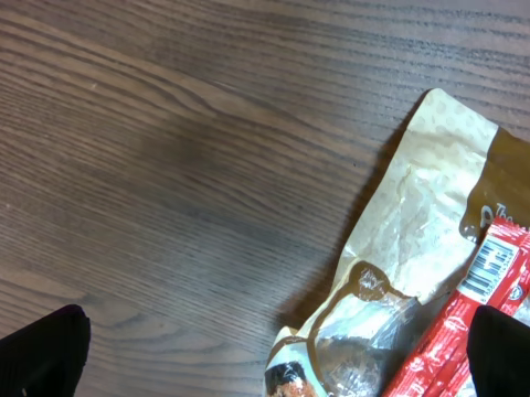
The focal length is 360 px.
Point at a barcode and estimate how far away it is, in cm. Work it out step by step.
Location: (494, 259)
Endpoints: (472, 298), (503, 242)
Size in the image = sqrt((503 - 472)^2 + (298 - 242)^2) = 64 px
Actual size: about 3.2 cm
Distance from the camera = focal length * actual size / size in the image = 360 * 3.2 / 64 = 18.0 cm
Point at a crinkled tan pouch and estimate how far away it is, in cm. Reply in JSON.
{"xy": [468, 175], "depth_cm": 18.1}
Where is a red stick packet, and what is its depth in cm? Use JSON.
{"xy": [518, 255], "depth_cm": 17.0}
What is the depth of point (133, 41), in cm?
19.7
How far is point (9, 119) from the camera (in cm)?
21.6
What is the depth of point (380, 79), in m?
0.191
